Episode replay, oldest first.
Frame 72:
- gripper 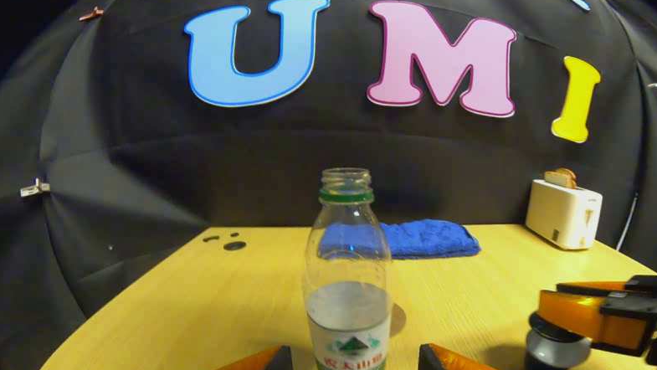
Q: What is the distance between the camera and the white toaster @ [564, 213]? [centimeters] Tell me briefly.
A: Roughly 44.2 cm.
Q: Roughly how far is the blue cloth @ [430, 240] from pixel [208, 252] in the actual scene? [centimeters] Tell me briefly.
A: approx 46.3 cm
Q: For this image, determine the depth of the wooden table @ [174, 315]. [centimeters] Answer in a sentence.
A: The camera is 29.8 cm from the wooden table @ [174, 315].
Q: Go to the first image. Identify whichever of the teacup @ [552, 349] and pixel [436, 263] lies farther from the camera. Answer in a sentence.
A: It's pixel [436, 263].
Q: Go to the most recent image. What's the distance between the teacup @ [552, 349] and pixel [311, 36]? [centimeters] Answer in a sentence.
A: I'd say 67.8 cm.
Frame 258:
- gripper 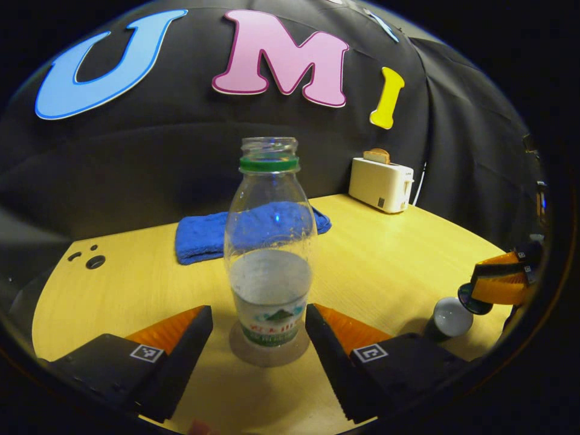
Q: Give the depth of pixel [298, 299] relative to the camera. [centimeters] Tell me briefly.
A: Close to 12.1 cm.
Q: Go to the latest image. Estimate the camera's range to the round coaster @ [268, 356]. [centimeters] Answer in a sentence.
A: The round coaster @ [268, 356] sits about 14.4 cm away.
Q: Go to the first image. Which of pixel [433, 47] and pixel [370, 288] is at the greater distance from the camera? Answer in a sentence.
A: Pixel [433, 47] is the more distant one.
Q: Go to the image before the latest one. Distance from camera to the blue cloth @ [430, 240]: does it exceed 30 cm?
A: Yes
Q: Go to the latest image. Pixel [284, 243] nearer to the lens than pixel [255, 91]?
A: Yes
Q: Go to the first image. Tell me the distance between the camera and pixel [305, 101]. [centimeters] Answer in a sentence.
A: It's about 53.6 cm away.
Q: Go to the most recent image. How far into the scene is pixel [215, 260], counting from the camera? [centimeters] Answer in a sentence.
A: I'd estimate 29.9 cm.
